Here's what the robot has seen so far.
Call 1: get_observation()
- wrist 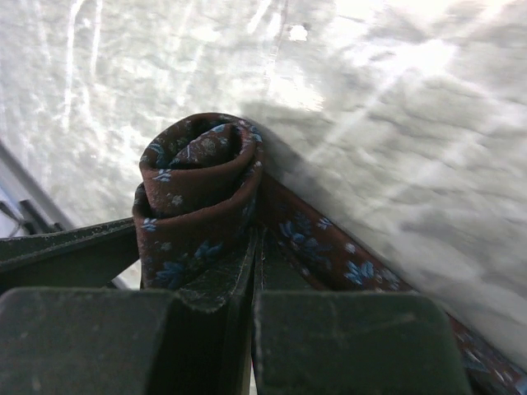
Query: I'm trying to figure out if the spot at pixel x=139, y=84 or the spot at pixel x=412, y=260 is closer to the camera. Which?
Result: spot at pixel x=412, y=260
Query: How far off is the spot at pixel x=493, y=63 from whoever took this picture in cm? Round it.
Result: 8
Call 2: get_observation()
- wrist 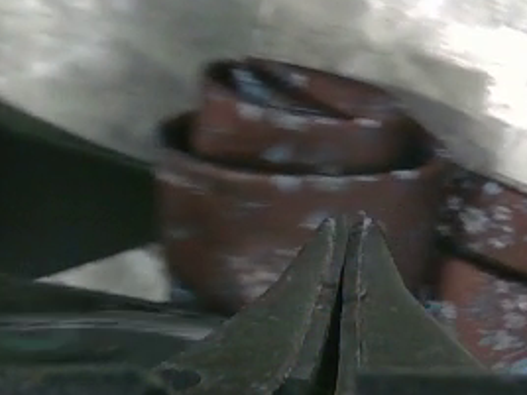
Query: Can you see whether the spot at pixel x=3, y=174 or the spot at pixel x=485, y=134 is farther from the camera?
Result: spot at pixel x=3, y=174
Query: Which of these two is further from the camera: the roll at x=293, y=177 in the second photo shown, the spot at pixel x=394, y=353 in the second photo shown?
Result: roll at x=293, y=177 in the second photo shown
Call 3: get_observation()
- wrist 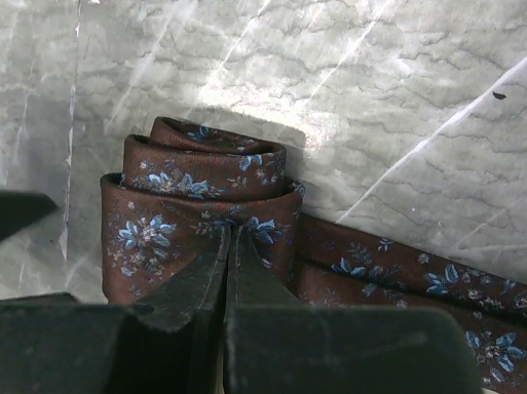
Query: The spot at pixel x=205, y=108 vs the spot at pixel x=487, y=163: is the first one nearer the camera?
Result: nope
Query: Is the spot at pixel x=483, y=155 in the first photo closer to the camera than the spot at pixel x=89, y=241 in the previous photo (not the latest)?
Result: yep
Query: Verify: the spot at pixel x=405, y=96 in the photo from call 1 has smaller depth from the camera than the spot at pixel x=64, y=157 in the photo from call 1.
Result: yep
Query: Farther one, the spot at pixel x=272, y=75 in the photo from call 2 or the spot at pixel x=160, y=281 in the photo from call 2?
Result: spot at pixel x=160, y=281 in the photo from call 2
